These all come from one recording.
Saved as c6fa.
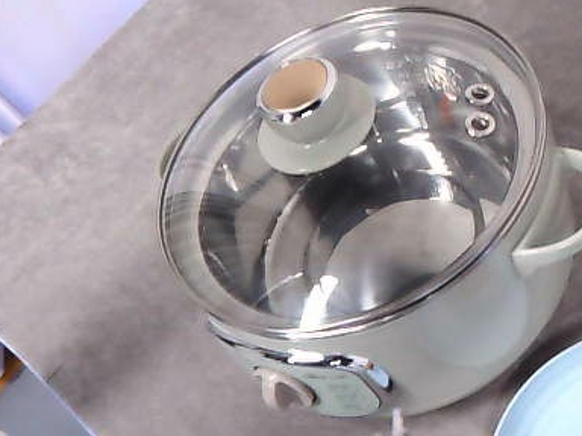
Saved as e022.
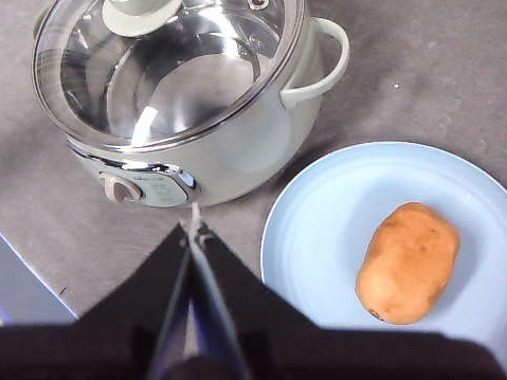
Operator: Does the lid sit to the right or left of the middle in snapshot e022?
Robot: Left
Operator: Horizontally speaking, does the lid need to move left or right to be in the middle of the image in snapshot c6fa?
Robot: Left
